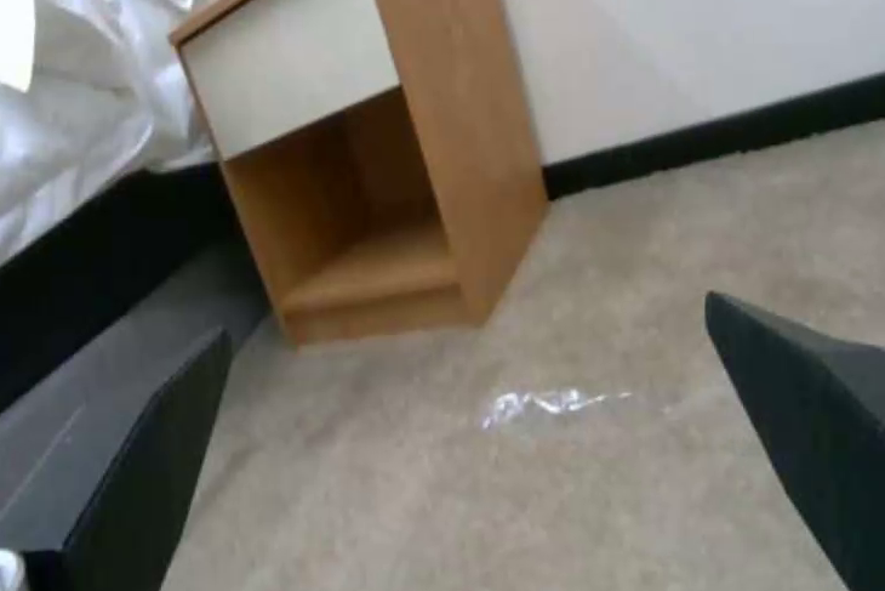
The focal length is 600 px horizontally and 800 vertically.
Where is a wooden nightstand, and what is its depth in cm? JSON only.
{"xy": [352, 74], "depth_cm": 77.0}
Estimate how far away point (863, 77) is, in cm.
78.4
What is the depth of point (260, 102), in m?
0.862
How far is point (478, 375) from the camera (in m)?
0.737
